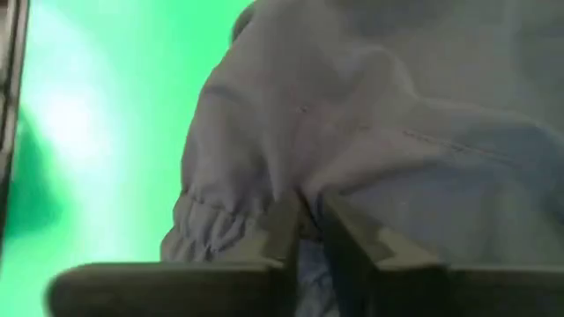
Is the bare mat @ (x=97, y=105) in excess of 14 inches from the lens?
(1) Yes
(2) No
(2)
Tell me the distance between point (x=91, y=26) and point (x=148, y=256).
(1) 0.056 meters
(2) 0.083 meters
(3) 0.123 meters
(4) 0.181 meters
(4)
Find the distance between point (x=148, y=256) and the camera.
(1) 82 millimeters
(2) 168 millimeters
(2)
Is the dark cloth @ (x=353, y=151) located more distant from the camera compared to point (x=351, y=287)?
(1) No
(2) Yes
(2)
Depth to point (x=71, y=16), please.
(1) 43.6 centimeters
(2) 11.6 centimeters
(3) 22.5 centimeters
(3)
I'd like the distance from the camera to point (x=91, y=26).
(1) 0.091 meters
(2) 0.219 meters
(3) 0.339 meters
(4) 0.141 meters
(2)
